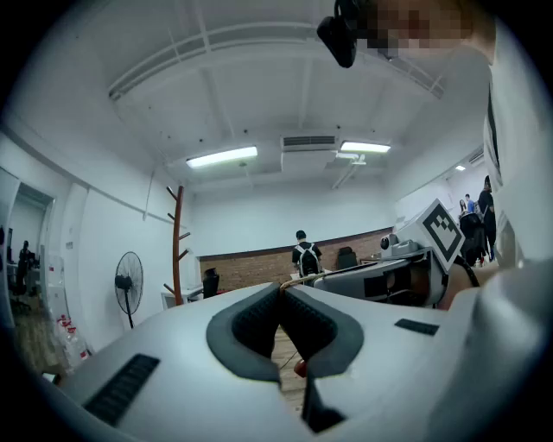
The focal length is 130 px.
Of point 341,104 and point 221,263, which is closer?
point 341,104

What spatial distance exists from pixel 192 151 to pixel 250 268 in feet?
9.328

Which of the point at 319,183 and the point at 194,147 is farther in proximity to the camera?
the point at 319,183

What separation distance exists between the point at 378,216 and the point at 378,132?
222.4cm

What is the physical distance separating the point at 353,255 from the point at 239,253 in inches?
109.49

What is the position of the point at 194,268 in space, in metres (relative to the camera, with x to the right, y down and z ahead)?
(-2.001, 1.185, 2.727)

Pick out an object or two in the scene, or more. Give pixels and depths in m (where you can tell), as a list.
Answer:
- strap (294, 280)
- coat rack (175, 245): 0.551 m

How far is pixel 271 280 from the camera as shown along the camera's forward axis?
2.886 metres

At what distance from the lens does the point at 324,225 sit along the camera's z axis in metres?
3.124

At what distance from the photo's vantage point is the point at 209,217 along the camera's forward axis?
3.101m

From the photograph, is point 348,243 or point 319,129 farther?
point 348,243

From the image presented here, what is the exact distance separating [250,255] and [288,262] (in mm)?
918

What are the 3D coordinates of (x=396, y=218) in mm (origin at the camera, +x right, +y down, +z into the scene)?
(3508, -3, 3107)

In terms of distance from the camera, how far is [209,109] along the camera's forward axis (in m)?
1.515

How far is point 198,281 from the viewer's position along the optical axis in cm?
269.0

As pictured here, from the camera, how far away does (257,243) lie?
2.999m

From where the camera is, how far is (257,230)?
120.44 inches

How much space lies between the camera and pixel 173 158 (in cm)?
212.7
